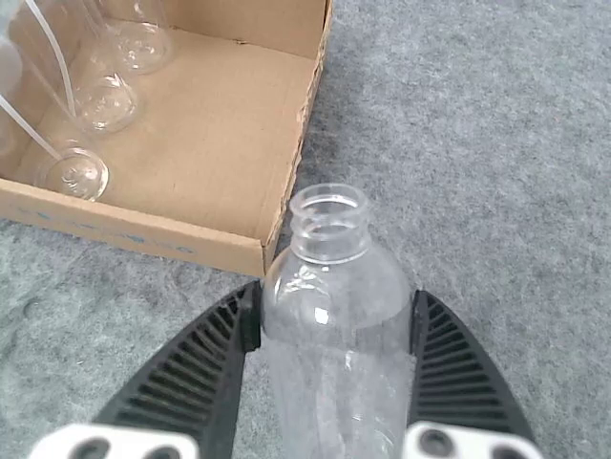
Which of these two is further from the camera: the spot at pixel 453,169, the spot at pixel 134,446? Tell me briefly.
My answer is the spot at pixel 453,169.
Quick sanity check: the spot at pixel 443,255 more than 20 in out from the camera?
no
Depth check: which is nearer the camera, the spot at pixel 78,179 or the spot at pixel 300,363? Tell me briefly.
Closer: the spot at pixel 300,363
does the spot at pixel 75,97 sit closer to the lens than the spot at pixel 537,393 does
no
